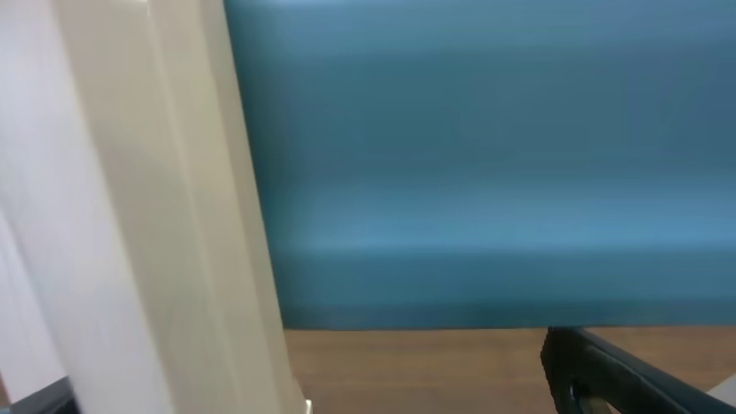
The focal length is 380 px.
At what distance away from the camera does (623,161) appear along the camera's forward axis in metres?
0.07

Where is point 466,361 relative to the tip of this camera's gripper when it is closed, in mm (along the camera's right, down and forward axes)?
(85, 98, 221)

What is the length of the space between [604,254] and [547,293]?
0.01 m

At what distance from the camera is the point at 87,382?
2.52 inches

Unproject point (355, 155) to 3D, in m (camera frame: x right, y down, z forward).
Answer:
(-0.002, -0.011, 0.076)

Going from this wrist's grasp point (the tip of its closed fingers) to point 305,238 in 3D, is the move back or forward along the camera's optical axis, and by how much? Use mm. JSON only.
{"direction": "back", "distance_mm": 17}

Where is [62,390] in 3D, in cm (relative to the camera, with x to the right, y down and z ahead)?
(-5.0, 3.0, 6.2)

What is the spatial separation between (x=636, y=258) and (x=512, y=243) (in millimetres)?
27

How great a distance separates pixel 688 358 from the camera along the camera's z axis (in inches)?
11.91

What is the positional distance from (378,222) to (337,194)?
1.1cm

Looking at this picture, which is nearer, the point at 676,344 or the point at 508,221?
the point at 508,221

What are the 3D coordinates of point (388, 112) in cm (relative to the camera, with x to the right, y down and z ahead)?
(0.4, -1.9, 7.3)

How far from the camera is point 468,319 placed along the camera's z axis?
86mm

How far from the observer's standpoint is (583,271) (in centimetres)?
8.2

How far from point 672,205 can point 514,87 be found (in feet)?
0.14

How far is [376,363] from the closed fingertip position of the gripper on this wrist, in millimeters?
246

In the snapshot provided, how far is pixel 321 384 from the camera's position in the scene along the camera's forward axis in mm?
310

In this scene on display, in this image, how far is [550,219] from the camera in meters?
0.08

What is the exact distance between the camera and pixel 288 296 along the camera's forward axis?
0.09m

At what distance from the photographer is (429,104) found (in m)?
0.07

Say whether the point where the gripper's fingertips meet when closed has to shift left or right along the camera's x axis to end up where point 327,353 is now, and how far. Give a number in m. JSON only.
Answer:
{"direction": "left", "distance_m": 0.035}

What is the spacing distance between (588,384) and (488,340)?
27.6cm

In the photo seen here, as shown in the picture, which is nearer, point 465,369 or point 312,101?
point 312,101

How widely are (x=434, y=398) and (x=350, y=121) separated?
0.28 m
